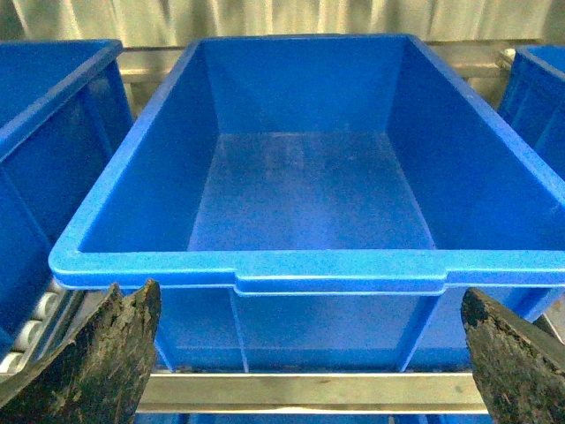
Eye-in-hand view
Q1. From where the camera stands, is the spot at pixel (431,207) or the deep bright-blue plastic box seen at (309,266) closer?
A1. The deep bright-blue plastic box seen at (309,266) is closest.

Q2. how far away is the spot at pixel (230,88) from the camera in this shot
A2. Looks like 61.7 cm.

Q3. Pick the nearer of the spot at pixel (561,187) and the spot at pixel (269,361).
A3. The spot at pixel (561,187) is nearer the lens.

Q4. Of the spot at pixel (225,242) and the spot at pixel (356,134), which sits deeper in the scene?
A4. The spot at pixel (356,134) is the more distant one.

